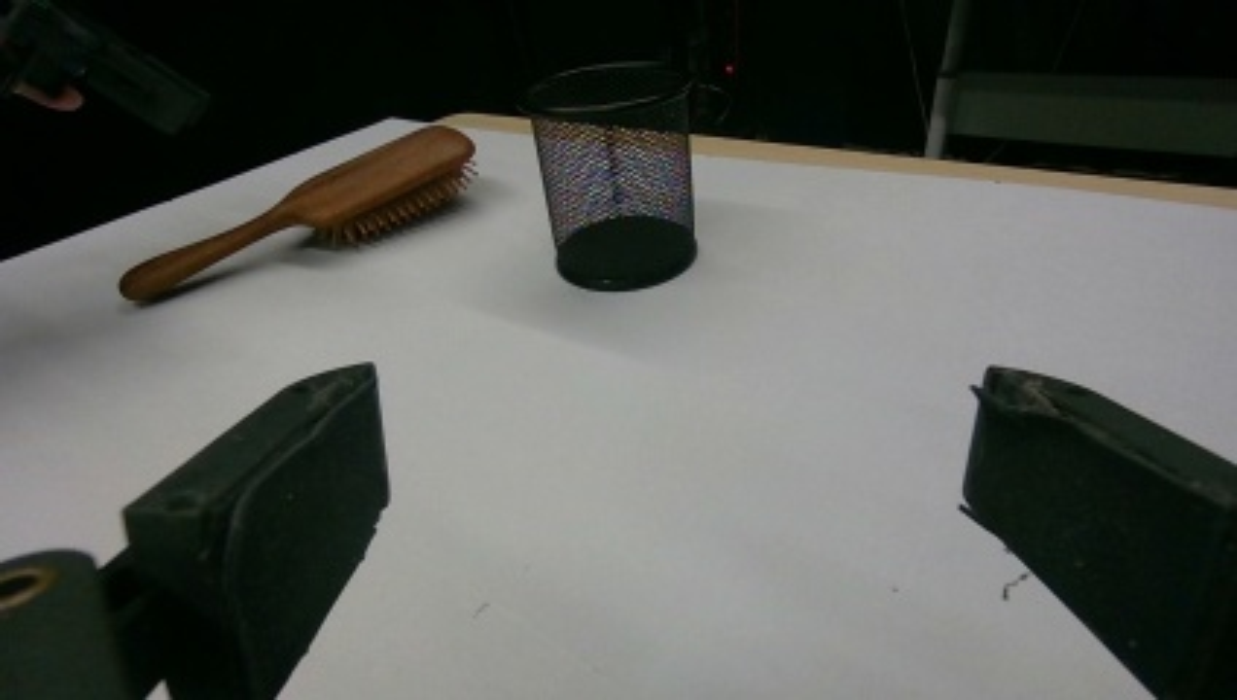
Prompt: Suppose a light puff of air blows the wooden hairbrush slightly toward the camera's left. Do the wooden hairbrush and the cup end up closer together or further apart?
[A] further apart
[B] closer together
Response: A

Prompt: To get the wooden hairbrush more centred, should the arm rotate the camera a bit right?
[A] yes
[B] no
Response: B

